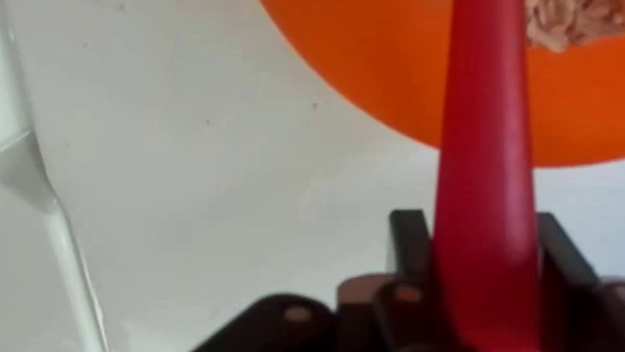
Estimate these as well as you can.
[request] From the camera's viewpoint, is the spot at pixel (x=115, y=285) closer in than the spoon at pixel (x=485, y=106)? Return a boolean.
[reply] False
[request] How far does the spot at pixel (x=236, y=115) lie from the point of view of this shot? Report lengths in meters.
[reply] I'd say 0.237m.
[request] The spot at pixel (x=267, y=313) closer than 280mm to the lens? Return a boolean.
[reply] True
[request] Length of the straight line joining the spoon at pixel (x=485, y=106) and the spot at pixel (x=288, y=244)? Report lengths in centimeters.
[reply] Looks like 12.2cm.
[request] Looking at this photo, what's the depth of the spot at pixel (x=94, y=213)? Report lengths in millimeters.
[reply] 286mm from the camera.
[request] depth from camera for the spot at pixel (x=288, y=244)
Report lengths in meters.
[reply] That's 0.252m.
